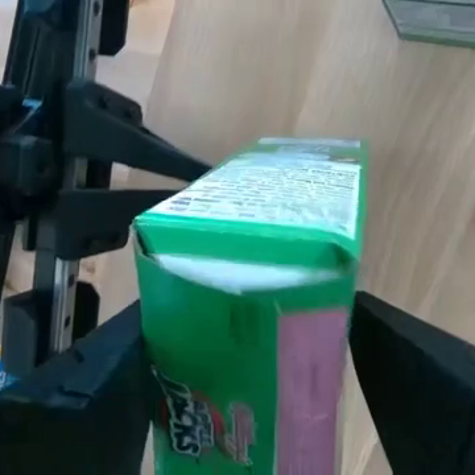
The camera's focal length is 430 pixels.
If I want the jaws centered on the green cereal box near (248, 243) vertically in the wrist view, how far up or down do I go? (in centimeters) Up: 3.0 cm.
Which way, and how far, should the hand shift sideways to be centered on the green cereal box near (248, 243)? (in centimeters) Left: 0.5 cm.
